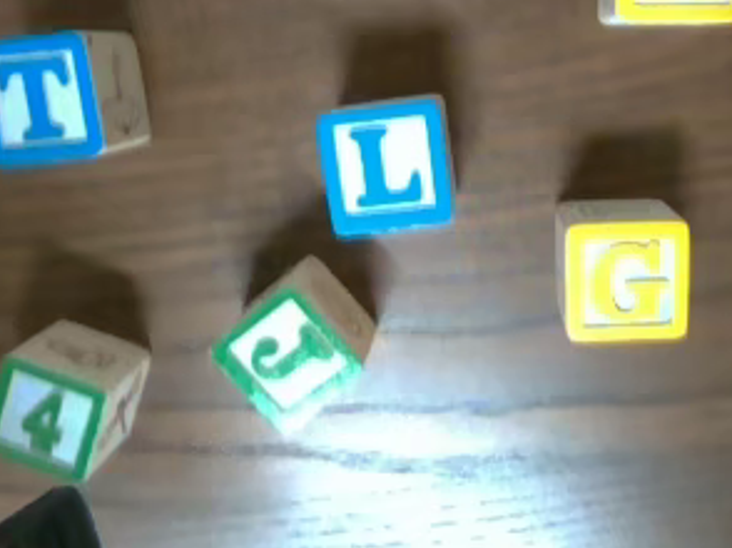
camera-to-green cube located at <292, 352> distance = 21cm
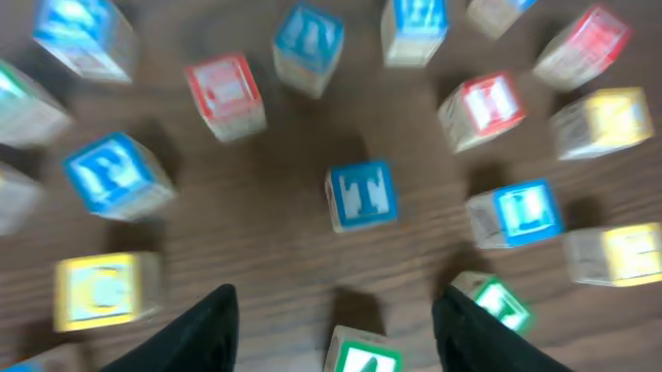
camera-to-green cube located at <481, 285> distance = 17cm
